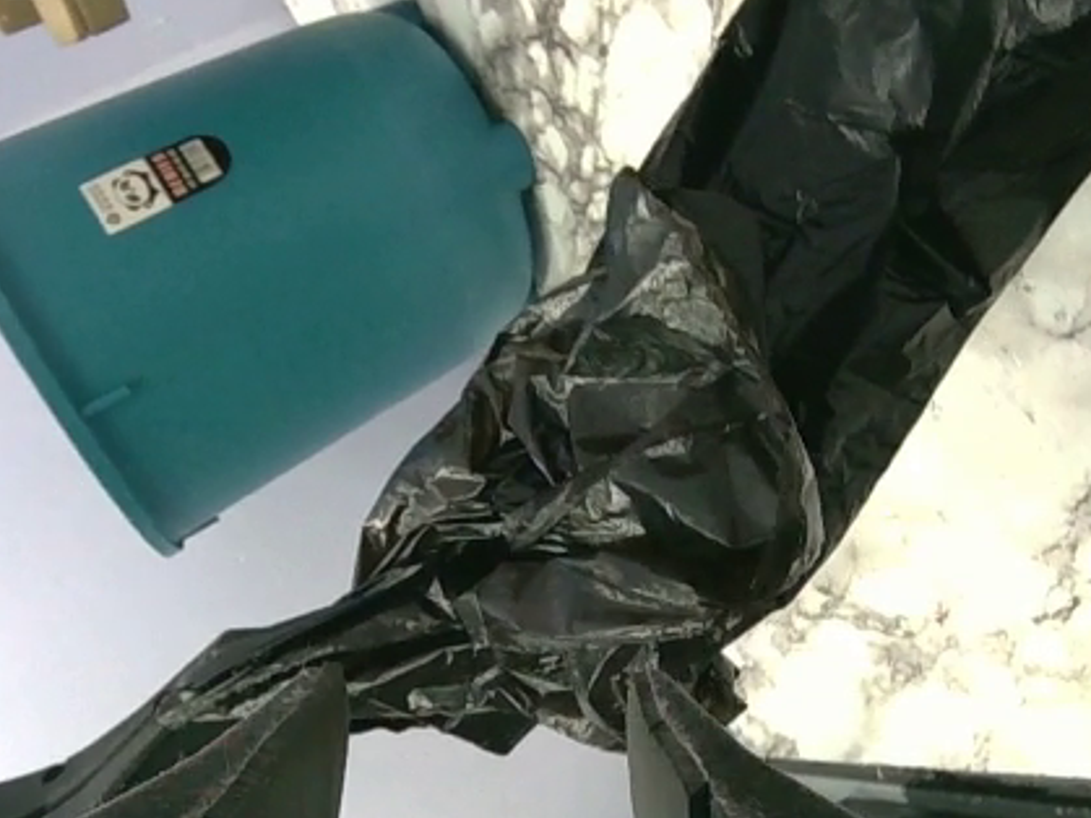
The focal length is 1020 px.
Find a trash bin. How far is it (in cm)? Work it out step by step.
Position in the image: (235, 256)
Opposite edges: (24, 369), (469, 78)
Apparent size = √((469 − 24)² + (369 − 78)²) = 532 px
Real size ≈ 27.1 cm
Distance = focal length × real size / apparent size = 1020 × 27.1 / 532 = 52.0 cm
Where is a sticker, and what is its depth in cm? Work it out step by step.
Position in the image: (147, 186)
Opposite edges: (95, 210), (228, 150)
Apparent size = √((228 − 95)² + (210 − 150)²) = 146 px
Real size ≈ 6.9 cm
Distance = focal length × real size / apparent size = 1020 × 6.9 / 146 = 48.2 cm
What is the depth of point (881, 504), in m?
0.414
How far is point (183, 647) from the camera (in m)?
0.787
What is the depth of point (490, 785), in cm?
79.7
